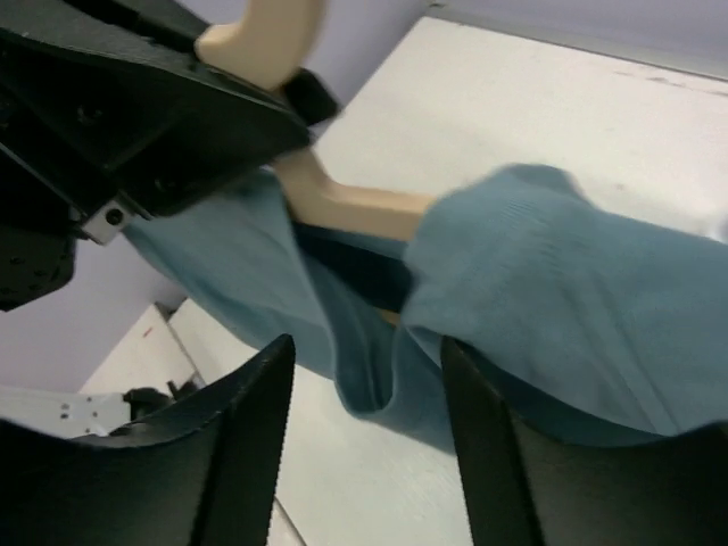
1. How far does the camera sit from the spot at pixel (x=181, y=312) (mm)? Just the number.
764
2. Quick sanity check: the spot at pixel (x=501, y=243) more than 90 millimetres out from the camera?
Yes.
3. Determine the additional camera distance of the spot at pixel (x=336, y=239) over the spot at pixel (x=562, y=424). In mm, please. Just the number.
92
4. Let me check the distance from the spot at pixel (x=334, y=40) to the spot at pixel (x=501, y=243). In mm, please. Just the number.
756
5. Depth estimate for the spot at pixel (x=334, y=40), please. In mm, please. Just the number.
752
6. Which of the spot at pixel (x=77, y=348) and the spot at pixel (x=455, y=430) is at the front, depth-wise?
spot at pixel (x=455, y=430)
